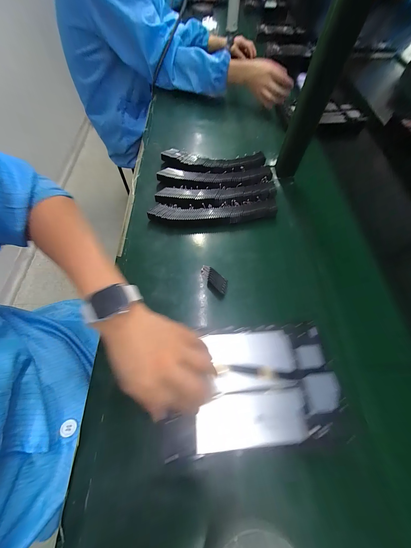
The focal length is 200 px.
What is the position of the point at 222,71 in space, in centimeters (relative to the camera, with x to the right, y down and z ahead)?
(4.8, -59.3, 57.0)

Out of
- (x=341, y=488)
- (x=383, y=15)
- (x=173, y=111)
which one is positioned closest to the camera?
(x=341, y=488)

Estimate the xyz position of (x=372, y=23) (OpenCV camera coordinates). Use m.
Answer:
(0.984, -1.482, 1.153)

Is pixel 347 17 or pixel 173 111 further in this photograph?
pixel 173 111

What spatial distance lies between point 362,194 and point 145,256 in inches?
32.73

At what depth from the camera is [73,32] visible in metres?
0.568

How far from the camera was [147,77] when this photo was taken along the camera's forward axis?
68.2 cm

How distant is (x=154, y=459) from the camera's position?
0.256 metres

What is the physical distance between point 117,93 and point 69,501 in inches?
42.36

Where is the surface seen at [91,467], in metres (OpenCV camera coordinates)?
(-0.144, 0.245, 0.248)

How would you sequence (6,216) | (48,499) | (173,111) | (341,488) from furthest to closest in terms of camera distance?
(173,111), (341,488), (48,499), (6,216)

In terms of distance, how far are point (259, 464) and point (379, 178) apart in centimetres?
93.6

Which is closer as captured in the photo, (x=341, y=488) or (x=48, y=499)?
(x=48, y=499)

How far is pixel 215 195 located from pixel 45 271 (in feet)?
3.878

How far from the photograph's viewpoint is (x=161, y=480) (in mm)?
246

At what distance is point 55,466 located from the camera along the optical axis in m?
0.264

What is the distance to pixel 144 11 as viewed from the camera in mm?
518

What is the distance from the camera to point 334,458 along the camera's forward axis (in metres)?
0.446

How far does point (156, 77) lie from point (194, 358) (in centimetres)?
92.8

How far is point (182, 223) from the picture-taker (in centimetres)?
39.6

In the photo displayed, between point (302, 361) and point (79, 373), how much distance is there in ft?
1.122

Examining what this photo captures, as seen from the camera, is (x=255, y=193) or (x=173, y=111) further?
(x=173, y=111)

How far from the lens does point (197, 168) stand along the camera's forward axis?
0.457 meters
